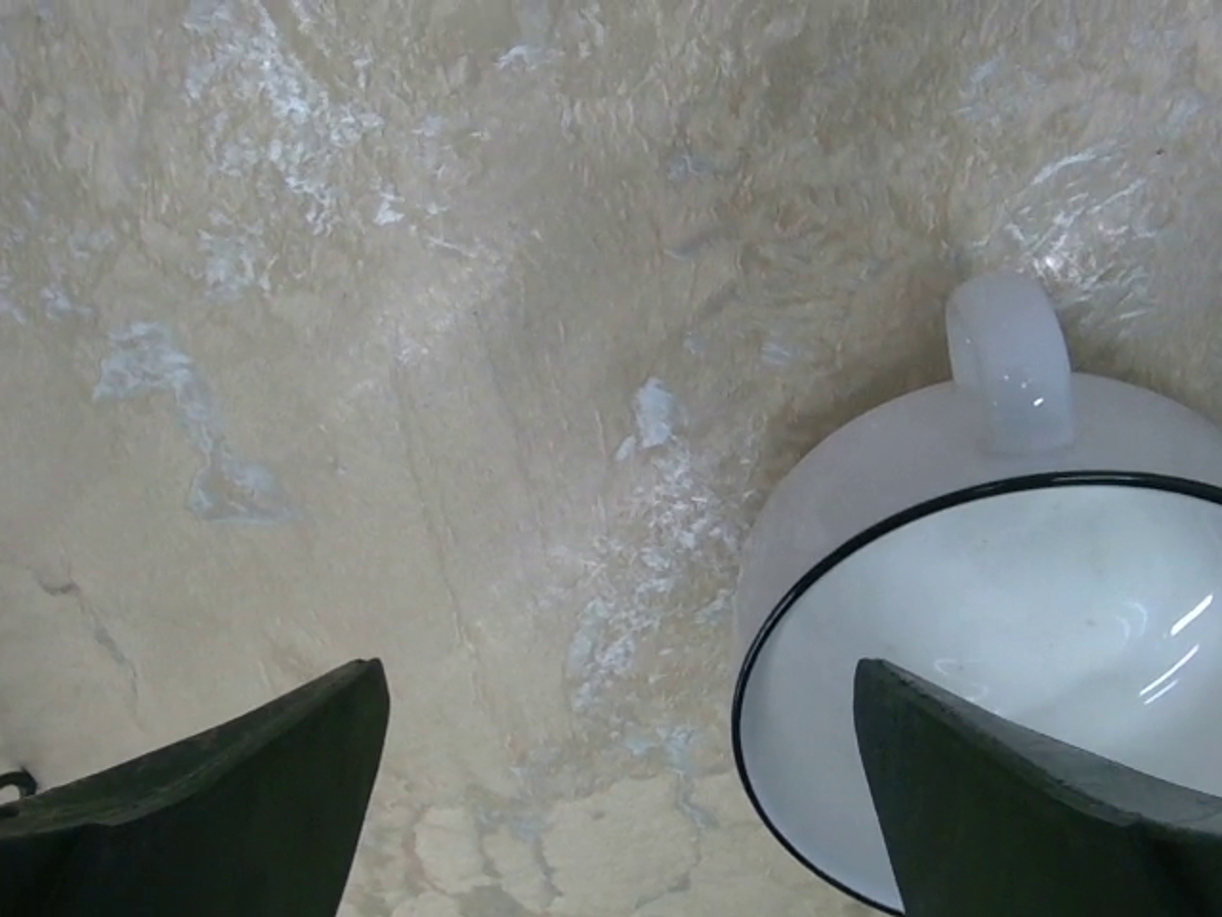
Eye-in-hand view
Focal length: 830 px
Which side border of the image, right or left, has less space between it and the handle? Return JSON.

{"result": "right"}

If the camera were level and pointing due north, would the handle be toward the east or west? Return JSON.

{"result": "east"}

